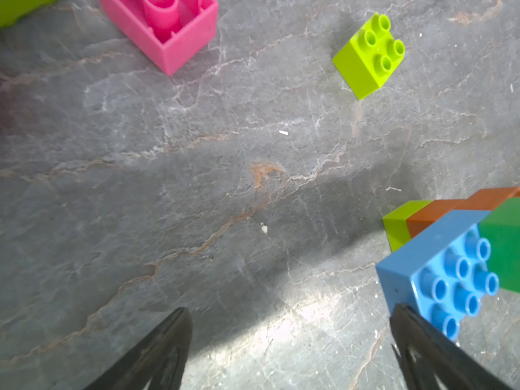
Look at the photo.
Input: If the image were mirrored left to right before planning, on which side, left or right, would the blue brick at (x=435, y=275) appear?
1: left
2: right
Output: 1
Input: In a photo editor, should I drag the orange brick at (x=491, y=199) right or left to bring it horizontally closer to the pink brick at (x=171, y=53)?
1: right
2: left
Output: 2
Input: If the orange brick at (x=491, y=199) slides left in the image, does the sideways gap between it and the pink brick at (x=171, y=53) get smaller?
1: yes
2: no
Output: 1
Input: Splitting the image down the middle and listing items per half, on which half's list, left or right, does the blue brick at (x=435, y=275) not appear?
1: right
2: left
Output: 2
